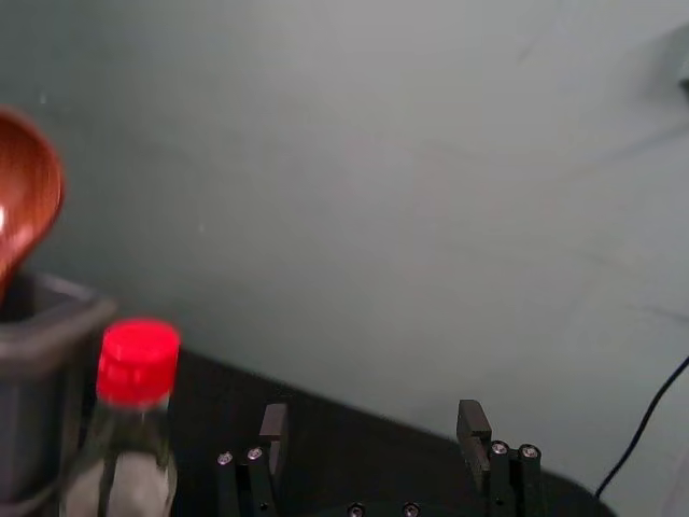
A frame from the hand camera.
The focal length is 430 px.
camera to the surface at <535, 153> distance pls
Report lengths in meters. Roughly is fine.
~0.63 meters
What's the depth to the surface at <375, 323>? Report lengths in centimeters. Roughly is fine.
~75 centimeters
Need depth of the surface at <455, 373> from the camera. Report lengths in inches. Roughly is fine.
~30 inches
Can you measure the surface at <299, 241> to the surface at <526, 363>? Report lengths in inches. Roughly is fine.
~17 inches
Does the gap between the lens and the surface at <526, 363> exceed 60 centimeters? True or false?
true
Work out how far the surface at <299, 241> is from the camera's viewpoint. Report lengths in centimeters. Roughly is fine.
~73 centimeters
